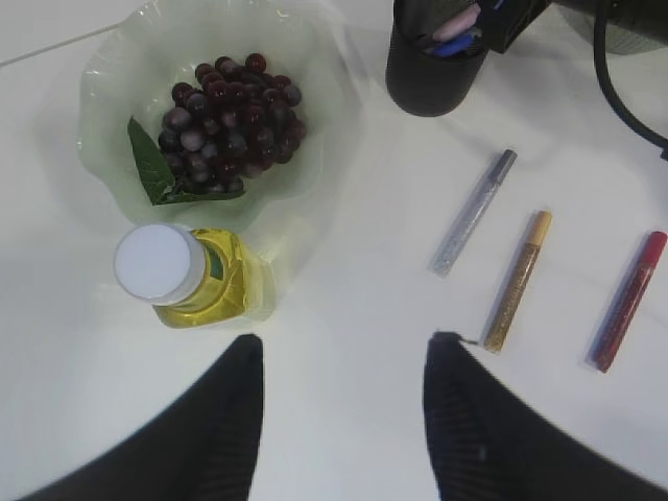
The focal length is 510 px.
### What's the camera depth reading for the spot at column 263, row 105?
41.6 cm

### the depth at the spot at column 245, row 164?
42.5 cm

### What's the camera depth reading for the spot at column 307, row 486?
41.9 cm

### distance camera the spot at column 425, row 108
45.9 cm

